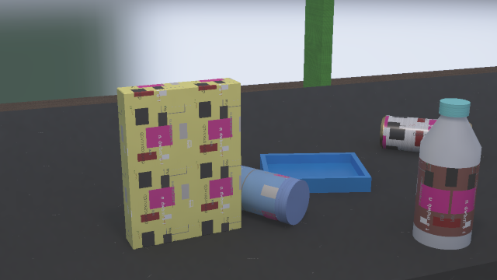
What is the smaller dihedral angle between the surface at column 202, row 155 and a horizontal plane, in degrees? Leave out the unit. 90
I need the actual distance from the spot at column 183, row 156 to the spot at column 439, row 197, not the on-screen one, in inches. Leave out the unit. 10.6
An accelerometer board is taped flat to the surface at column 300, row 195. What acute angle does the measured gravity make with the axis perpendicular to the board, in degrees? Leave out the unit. 90
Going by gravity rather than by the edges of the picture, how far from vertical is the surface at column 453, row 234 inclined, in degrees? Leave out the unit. 1
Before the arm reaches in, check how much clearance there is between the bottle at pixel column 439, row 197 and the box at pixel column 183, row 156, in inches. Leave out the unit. 7.6
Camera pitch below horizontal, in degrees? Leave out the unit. 17
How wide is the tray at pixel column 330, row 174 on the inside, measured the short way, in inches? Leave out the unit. 3.6
